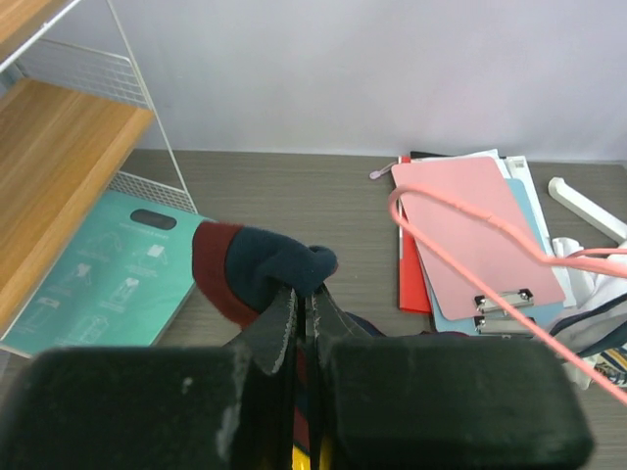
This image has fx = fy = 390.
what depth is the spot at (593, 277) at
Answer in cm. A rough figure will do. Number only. 65
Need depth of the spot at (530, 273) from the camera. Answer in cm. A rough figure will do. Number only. 64
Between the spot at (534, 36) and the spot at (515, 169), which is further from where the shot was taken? spot at (515, 169)
